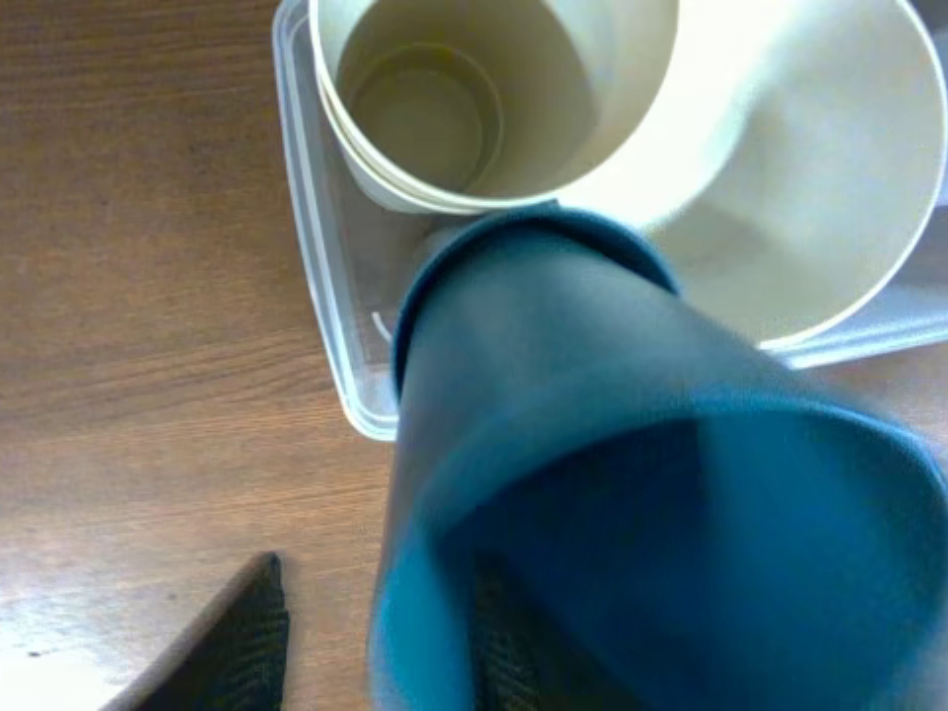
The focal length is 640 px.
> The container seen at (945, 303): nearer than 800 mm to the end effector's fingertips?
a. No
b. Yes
b. Yes
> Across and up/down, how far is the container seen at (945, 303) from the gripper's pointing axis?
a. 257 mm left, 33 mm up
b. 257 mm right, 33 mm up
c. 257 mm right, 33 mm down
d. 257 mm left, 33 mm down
c. 257 mm right, 33 mm down
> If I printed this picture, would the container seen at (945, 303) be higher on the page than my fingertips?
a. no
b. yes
b. yes
